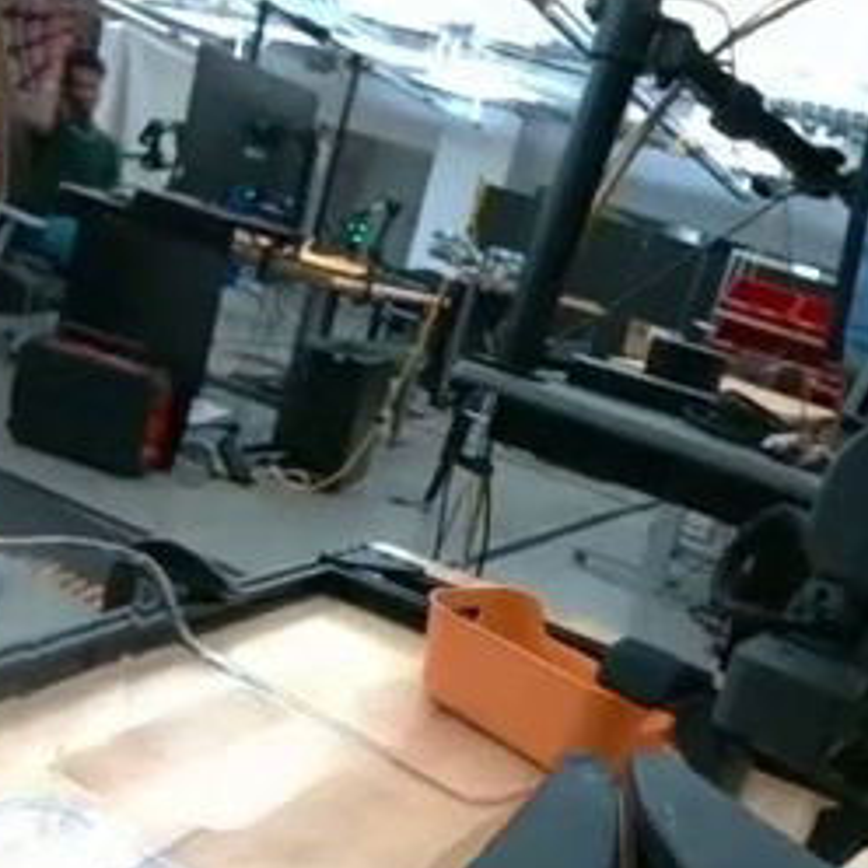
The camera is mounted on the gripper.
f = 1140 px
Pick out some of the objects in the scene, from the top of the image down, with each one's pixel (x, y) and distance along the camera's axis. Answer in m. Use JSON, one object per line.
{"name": "computer monitor", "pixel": [250, 134], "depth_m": 4.446}
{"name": "orange plastic basket", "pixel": [491, 659], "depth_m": 0.639}

